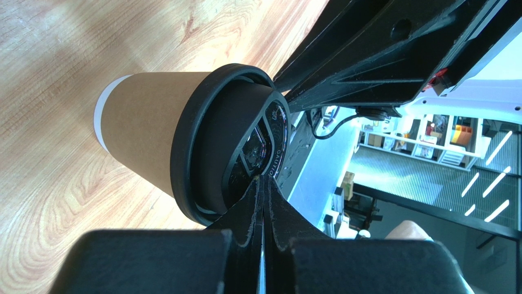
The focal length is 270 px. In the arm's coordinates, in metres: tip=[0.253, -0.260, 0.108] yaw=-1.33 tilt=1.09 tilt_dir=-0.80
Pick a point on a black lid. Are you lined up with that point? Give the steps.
Black lid: at (226, 141)
Spot straight below the gripper: (145, 144)
Error right in the picture ~ -0.029 m (measured parallel to the ground, though from here the point appears right of the landing spot)
Error up in the picture ~ 0.035 m
Picture right, in the arm's axes = (cos(yaw), sin(yaw)) = (cos(-1.33), sin(-1.33)) = (0.238, -0.971)
Picture up, in the arm's axes = (-sin(yaw), cos(yaw)) = (0.971, 0.238)
Move = error right * picture right + error up * picture up = -0.029 * (0.238, -0.971) + 0.035 * (0.971, 0.238) = (0.027, 0.036) m
Target = tip + move = (0.253, -0.260) + (0.027, 0.036) = (0.280, -0.224) m
Length of the move = sqrt(0.027**2 + 0.036**2) = 0.045 m
Lined up (within 0.02 m)? 0.045 >= 0.02, so no
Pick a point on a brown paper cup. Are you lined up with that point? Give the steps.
Brown paper cup: at (147, 122)
Spot straight below the gripper: (145, 144)
Error right in the picture ~ -0.036 m
Error up in the picture ~ 0.038 m
Picture right, in the arm's axes = (cos(yaw), sin(yaw)) = (cos(-1.33), sin(-1.33)) = (0.238, -0.971)
Picture up, in the arm's axes = (-sin(yaw), cos(yaw)) = (0.971, 0.238)
Move = error right * picture right + error up * picture up = -0.036 * (0.238, -0.971) + 0.038 * (0.971, 0.238) = (0.028, 0.044) m
Target = tip + move = (0.253, -0.260) + (0.028, 0.044) = (0.281, -0.216) m
Length of the move = sqrt(0.028**2 + 0.044**2) = 0.052 m
Lined up (within 0.02 m)? 0.052 >= 0.02, so no
